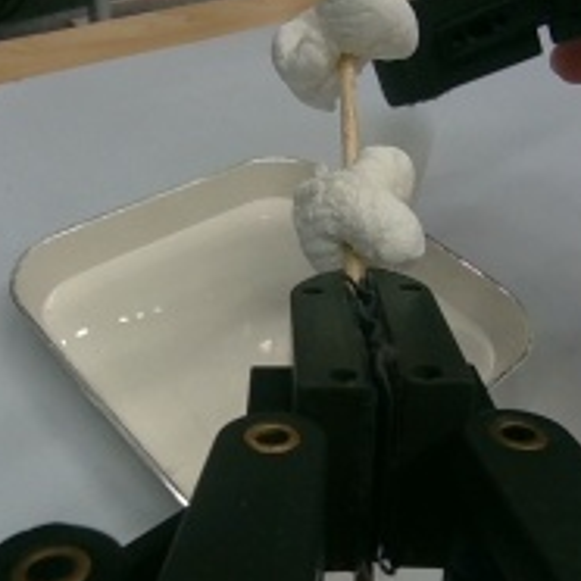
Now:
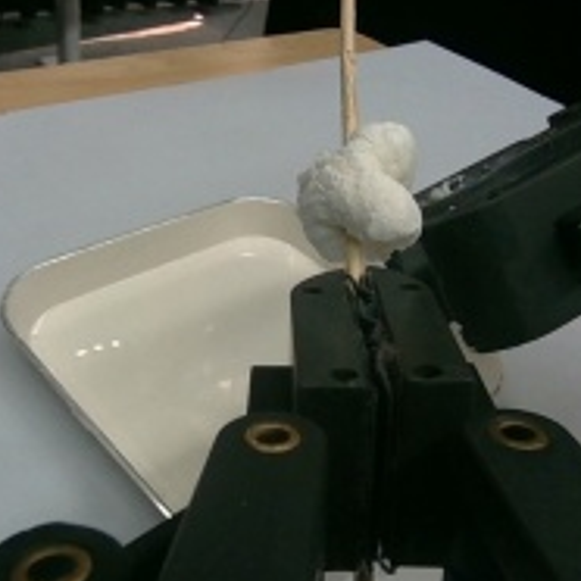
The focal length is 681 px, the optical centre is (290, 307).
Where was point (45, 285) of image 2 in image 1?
[56, 259]
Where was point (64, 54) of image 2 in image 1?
[94, 14]
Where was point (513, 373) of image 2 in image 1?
[541, 332]
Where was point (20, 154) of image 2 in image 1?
[34, 122]
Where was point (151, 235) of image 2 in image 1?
[164, 202]
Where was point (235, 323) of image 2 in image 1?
[253, 291]
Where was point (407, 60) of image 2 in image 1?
hidden
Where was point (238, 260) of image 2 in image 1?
[257, 224]
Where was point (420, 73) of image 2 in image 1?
hidden
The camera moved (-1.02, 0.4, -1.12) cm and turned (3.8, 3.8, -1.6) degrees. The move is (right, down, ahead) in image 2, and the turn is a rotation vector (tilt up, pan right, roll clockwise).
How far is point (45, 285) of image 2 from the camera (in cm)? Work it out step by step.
Match in image 1: (56, 259)
Lens distortion: small
Without the rotation = (56, 259) rotated by (-3.8, -3.8, 1.6) degrees = (6, 296)
Shift in x = 6 - 45 = -39 px
Pixels from centre = 6 - 290 = -284 px
Depth = (focal length * move right - pixels from centre * move ahead) / shift = (681 * (-1.02) - (-284) * (-1.12)) / (-39) = (-694.62 - 318.08) / (-39) = -1012.7 / (-39) = 26.0 cm
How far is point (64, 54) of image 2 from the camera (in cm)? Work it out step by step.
Match in image 1: (94, 14)
Lens distortion: small
Without the rotation = (94, 14) rotated by (-3.8, -3.8, 1.6) degrees = (58, 55)
Shift in x = 58 - 64 = -6 px, too small to triangulate
Depth by eye: about 172.6 cm
